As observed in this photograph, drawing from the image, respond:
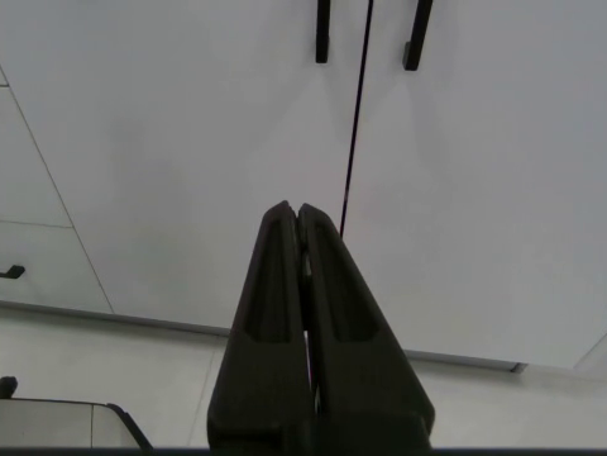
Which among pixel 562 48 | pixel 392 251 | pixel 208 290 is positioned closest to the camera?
pixel 562 48

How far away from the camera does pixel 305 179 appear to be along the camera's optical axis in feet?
1.508

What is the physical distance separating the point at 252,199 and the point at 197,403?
41.8 cm

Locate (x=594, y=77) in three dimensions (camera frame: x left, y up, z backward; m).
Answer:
(-0.237, 0.123, -0.358)

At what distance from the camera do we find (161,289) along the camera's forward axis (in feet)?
2.077

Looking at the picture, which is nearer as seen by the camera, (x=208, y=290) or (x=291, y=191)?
(x=291, y=191)

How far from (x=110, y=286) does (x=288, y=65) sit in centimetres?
47.1

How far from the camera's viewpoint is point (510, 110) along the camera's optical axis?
1.255 feet

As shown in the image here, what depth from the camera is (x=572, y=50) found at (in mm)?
344

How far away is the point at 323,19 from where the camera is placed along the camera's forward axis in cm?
31.9

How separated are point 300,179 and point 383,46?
6.33 inches

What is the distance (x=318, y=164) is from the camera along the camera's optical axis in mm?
443

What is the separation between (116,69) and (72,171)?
165 mm

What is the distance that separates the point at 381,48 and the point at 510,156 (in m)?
0.165

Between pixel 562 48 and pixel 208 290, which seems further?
pixel 208 290

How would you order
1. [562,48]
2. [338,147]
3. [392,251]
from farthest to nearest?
[392,251] → [338,147] → [562,48]

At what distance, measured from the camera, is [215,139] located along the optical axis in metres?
0.438

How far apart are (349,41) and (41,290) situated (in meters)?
0.654

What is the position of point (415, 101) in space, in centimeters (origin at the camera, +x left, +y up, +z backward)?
(-10.1, 11.5, -38.7)

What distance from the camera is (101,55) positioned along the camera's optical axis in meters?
0.387

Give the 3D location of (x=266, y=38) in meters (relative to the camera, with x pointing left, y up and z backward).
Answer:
(0.033, 0.166, -0.362)

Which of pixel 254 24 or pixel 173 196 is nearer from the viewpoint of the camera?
pixel 254 24

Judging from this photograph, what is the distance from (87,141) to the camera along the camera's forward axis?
1.502ft
